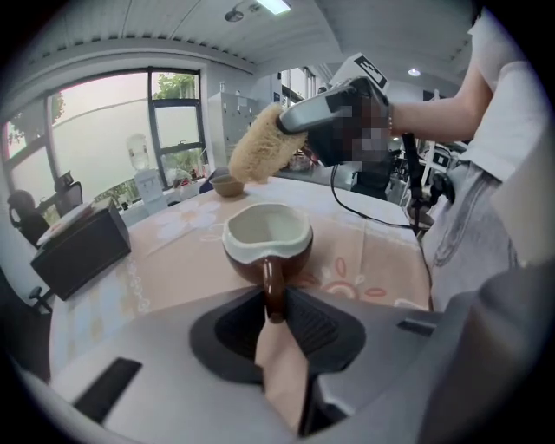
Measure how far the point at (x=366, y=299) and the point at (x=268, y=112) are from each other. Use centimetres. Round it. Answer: approximately 23 centimetres
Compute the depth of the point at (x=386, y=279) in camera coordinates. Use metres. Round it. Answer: approximately 0.14 metres
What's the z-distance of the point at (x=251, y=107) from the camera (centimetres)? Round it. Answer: approximately 191 centimetres
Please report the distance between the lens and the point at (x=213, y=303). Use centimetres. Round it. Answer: approximately 7 centimetres
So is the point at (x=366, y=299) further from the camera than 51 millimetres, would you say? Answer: yes
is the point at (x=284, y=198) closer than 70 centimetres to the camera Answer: yes
